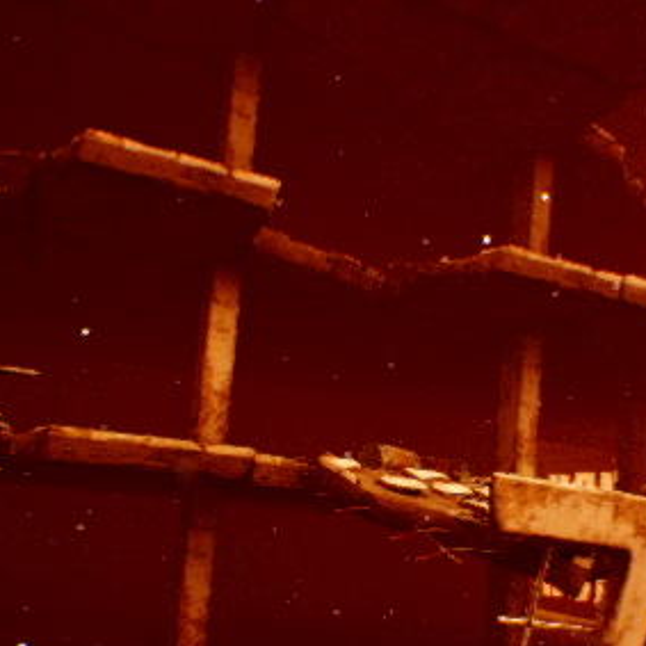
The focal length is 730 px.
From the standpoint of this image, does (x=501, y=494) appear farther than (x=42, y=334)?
No

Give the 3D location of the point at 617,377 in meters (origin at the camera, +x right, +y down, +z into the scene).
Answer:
(5.77, 1.13, 13.90)

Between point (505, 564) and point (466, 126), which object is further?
point (466, 126)

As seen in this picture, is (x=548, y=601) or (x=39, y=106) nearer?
(x=39, y=106)

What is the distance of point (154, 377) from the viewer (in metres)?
17.4

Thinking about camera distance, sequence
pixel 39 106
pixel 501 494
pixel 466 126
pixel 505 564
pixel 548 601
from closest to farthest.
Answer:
pixel 501 494, pixel 505 564, pixel 466 126, pixel 39 106, pixel 548 601

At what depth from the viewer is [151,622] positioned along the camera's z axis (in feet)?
49.0

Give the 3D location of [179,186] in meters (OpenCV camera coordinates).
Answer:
(-1.48, -1.33, 8.34)

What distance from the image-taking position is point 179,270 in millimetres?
10836

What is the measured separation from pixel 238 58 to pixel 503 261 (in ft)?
15.3

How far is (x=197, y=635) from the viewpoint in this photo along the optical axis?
8.99 m

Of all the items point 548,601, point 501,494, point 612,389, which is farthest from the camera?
point 548,601

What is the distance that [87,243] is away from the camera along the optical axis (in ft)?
33.4

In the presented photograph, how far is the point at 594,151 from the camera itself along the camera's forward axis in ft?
40.7

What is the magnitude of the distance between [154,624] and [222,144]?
379 inches

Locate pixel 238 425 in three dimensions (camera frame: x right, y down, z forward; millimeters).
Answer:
(-1995, 2608, 17740)

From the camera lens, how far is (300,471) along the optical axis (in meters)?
7.95

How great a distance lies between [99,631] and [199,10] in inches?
411

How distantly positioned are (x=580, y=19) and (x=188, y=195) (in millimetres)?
5297

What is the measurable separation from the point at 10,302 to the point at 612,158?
10.4m

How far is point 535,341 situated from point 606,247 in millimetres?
4956

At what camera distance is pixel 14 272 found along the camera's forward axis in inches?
462

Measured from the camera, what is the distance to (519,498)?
5.54 meters
